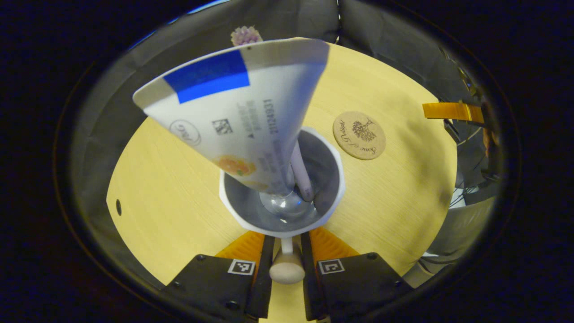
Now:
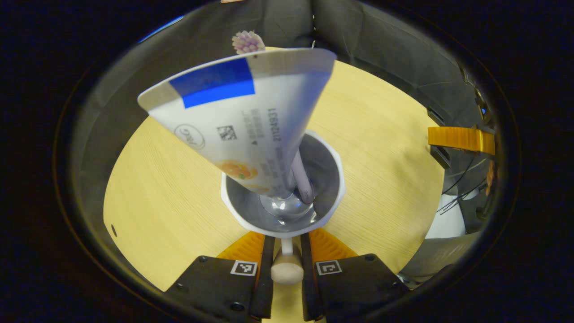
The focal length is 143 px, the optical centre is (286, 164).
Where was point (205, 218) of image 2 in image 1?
hidden
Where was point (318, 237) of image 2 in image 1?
on the gripper
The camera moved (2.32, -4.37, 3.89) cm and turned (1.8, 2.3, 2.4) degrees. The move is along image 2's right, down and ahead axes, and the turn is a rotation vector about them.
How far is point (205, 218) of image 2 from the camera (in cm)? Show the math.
Match in image 1: hidden, so can't triangulate
Depth ≈ 16.6 cm
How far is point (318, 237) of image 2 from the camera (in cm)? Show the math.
Match in image 1: it moves with the camera, so can't triangulate
Depth ≈ 10.6 cm
